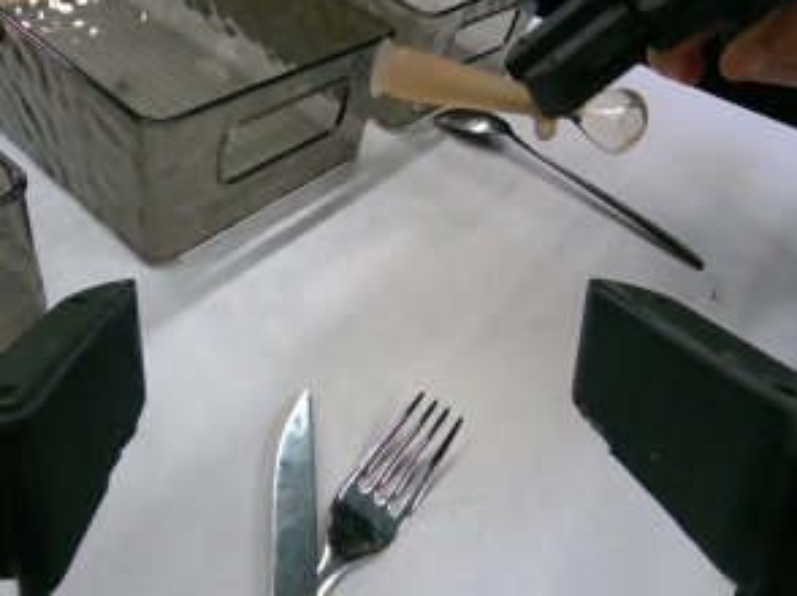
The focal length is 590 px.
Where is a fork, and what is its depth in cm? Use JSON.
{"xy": [383, 488], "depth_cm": 20.8}
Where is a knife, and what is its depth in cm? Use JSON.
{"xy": [291, 497], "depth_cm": 20.0}
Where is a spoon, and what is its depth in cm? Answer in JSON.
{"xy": [483, 125], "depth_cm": 37.8}
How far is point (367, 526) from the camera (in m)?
0.197
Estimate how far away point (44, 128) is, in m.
0.267
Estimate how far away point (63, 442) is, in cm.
6.9
